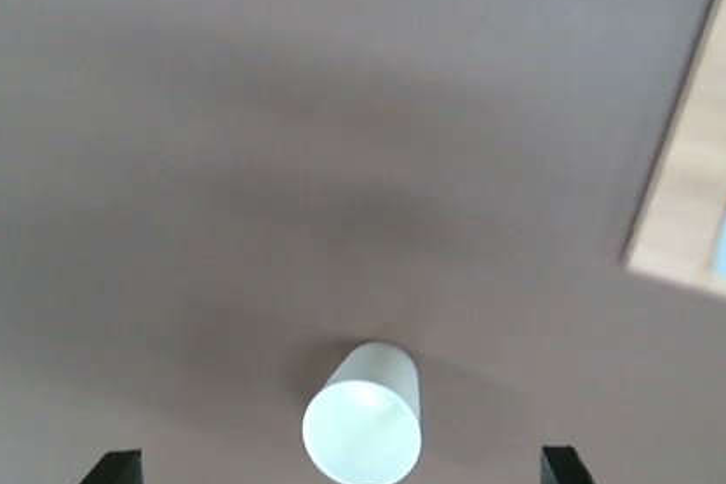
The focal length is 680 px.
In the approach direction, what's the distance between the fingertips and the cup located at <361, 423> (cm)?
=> 25.7cm
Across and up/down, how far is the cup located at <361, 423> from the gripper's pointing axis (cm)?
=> left: 0.3cm and down: 10.5cm
